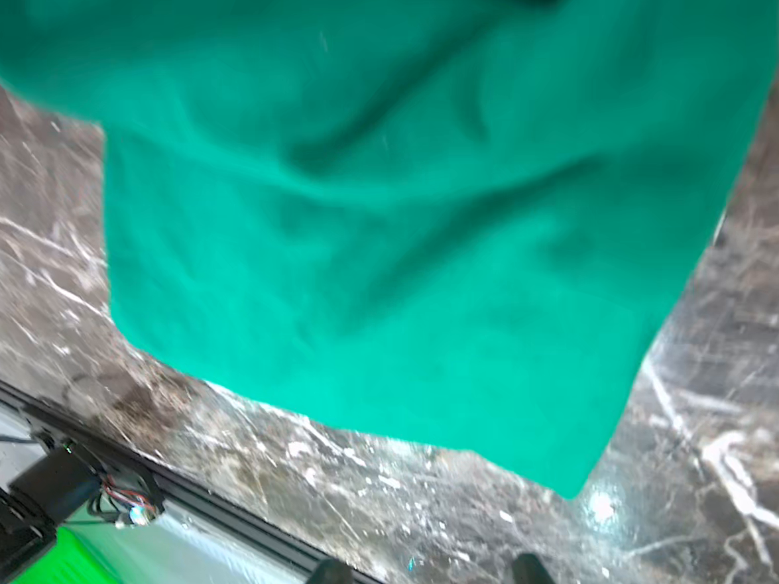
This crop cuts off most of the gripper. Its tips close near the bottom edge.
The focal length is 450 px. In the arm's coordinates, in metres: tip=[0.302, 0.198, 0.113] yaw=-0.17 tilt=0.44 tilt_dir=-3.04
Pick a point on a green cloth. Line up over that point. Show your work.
Green cloth: pixel (431, 130)
Going straight down, the gripper lands at: (516, 377)
Gap right in the picture: about -0.019 m
Gap up in the picture: about 0.076 m
Picture right, in the arm's axes = (cos(yaw), sin(yaw)) = (cos(-0.17), sin(-0.17)) = (0.986, -0.169)
Picture up, in the arm's axes = (-sin(yaw), cos(yaw)) = (0.169, 0.986)
Move = gap right * picture right + gap up * picture up = -0.019 * (0.986, -0.169) + 0.076 * (0.169, 0.986) = (-0.006, 0.078) m
Target = tip + move = (0.302, 0.198) + (-0.006, 0.078) = (0.296, 0.276) m
Distance to move = sqrt((-0.006)^2 + 0.078^2) = 0.078 m
Lined up to begin with (within 0.02 m)? 0.078 >= 0.02, so no
